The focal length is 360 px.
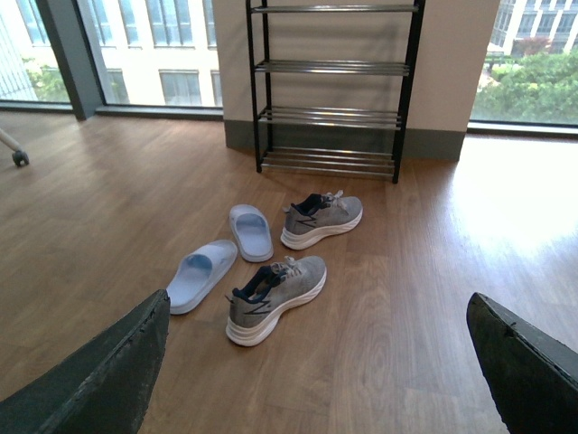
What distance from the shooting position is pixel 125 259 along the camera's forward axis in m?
0.911

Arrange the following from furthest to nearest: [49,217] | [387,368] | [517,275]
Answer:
[49,217] → [517,275] → [387,368]

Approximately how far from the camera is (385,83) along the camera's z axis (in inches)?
52.65

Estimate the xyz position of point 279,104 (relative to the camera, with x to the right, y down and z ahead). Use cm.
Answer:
(-3.9, -47.3, 145.6)

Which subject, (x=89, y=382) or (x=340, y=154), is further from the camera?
(x=340, y=154)

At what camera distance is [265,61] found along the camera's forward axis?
53.18 inches

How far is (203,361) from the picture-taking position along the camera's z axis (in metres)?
0.660

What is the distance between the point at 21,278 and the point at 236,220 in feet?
1.752

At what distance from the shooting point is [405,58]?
4.141 feet

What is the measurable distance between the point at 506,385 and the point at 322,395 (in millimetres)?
576

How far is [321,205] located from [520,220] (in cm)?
59.3

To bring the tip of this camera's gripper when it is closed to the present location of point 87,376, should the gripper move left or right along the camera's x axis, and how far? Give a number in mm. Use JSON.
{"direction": "left", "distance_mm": 46}

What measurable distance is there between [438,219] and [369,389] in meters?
0.597

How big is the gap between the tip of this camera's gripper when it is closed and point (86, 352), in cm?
5.7

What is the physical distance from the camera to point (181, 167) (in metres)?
1.377

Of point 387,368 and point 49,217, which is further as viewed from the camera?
point 49,217

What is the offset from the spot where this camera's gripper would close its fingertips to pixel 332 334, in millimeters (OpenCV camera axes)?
(77, 197, 599)

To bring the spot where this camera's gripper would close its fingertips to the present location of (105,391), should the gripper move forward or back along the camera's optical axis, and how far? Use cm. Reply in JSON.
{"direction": "back", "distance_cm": 3.0}

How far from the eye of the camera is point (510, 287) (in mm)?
793

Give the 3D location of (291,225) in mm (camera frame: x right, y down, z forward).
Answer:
(5, 11, 926)

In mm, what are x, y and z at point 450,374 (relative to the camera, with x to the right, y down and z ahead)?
(283, 270, 627)

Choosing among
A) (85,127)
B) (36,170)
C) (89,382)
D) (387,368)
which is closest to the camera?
(89,382)

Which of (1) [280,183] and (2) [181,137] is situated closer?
(1) [280,183]

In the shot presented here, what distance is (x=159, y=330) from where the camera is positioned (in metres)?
0.092

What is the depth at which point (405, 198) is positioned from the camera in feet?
3.737

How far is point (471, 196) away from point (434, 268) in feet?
1.403

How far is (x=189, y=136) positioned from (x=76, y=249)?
86.1cm
